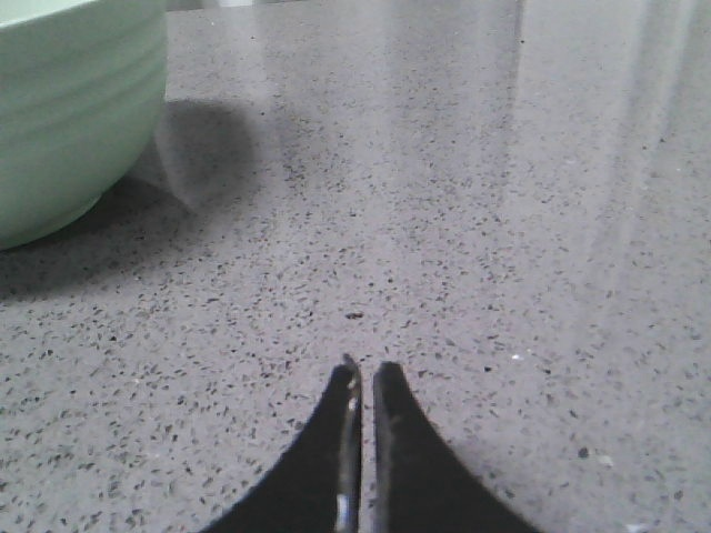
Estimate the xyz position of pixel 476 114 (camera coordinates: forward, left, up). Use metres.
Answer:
(0.322, -0.068, 0.083)

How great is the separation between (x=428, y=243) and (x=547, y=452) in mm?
99

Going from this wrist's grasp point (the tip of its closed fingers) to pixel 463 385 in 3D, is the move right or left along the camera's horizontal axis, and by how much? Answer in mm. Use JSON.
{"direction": "right", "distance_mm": 31}

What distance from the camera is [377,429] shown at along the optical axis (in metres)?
0.086

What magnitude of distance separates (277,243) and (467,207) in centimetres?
8.6

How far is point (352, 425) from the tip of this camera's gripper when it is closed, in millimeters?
30

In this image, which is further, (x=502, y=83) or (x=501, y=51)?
(x=501, y=51)

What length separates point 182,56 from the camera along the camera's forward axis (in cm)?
46.0

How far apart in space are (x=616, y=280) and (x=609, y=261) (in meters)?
0.011

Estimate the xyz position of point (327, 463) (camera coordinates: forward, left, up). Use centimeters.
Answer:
(7.7, 0.5, -2.9)

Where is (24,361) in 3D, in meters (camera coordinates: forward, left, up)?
(0.186, 0.114, -0.036)

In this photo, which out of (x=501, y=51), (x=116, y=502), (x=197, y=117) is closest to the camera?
(x=116, y=502)

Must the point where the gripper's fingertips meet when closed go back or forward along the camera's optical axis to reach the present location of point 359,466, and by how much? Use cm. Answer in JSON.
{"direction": "back", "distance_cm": 3.2}

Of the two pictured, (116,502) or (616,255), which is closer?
(116,502)

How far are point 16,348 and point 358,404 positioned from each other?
0.510 ft

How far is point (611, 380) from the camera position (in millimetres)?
163

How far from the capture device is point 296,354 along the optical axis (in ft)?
0.590

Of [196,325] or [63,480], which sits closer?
[63,480]

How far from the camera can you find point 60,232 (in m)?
0.250

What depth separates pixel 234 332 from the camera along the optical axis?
0.190 m

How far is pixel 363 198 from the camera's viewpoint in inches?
10.08

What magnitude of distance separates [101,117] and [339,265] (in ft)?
0.344

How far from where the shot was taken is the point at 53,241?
0.244 m

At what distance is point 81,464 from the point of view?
15.3 centimetres

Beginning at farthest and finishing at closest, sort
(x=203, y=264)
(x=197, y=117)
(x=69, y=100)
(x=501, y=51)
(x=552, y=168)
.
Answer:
(x=501, y=51) → (x=197, y=117) → (x=552, y=168) → (x=203, y=264) → (x=69, y=100)

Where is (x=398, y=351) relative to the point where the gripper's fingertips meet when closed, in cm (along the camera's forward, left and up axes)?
(6.0, -1.2, 0.0)

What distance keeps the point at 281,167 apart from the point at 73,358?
0.142m
